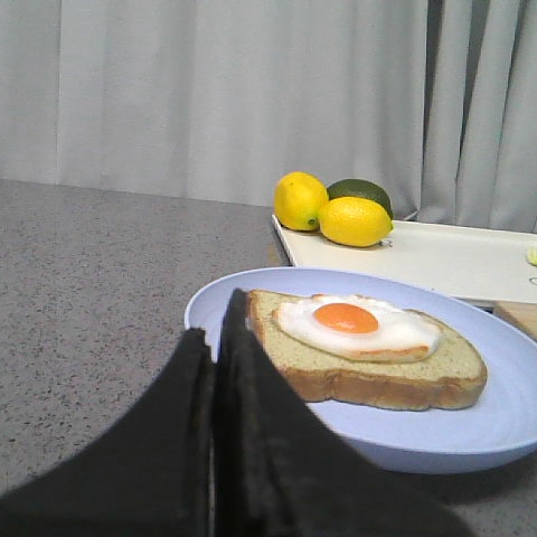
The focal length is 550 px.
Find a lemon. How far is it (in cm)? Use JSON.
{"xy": [299, 196], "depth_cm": 64.3}
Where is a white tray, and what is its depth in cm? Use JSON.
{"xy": [476, 265], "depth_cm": 61.0}
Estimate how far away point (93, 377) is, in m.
0.32
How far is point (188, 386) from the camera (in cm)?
9.3
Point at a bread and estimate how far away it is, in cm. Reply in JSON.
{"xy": [449, 379], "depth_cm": 31.1}
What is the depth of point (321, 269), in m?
0.45
